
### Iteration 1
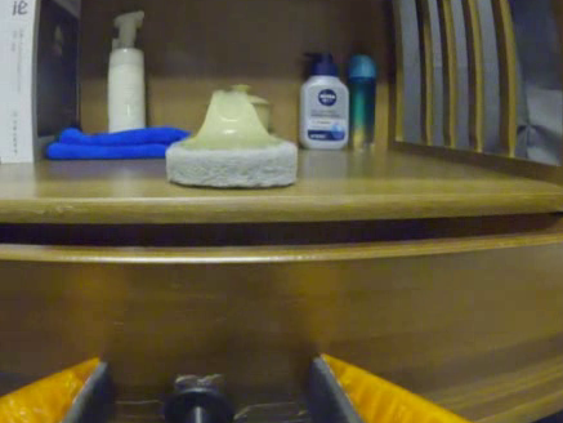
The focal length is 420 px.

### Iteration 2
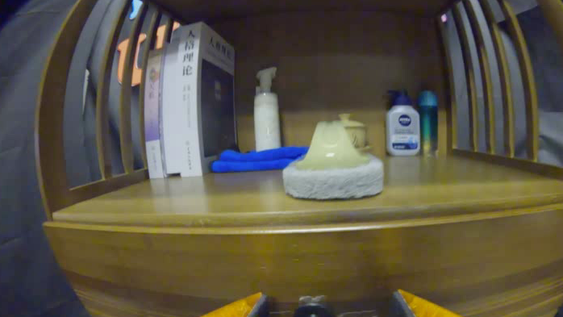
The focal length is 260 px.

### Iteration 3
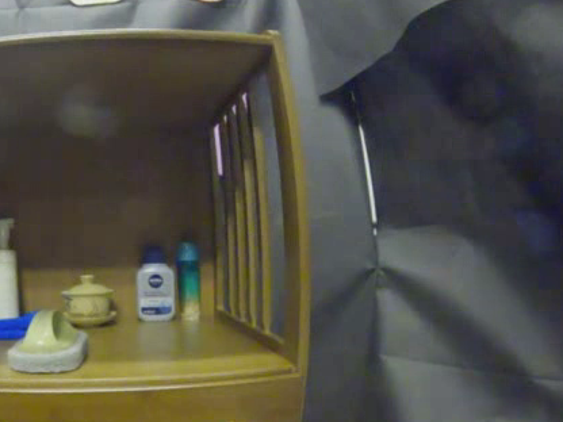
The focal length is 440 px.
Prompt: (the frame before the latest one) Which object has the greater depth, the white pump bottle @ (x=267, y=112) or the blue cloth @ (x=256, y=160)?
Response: The white pump bottle.

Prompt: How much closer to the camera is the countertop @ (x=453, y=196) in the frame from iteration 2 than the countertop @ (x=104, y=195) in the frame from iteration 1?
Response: 44 millimetres.

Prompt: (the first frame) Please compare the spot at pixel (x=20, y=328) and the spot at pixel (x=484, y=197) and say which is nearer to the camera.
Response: The spot at pixel (x=20, y=328).

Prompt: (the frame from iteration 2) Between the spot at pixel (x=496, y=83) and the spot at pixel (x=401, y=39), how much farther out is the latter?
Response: 170 millimetres.

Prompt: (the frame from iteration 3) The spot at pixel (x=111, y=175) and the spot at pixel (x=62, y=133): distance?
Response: 121 millimetres.

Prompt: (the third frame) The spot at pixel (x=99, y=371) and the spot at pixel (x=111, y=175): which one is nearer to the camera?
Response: The spot at pixel (x=99, y=371).

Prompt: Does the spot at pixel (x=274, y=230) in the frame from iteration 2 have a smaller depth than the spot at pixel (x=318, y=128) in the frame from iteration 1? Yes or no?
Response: Yes.

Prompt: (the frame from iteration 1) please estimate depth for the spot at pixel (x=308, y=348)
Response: 157 millimetres.

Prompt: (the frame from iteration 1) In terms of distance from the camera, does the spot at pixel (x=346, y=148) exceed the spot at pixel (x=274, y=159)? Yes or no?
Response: Yes.

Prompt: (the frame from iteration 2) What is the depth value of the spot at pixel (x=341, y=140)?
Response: 179 millimetres.

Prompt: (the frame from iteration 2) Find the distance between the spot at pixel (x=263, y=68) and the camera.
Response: 503 millimetres.

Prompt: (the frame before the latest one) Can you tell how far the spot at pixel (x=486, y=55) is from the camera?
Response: 281 millimetres.

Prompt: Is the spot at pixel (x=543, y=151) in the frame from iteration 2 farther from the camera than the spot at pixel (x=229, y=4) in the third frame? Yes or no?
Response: No.

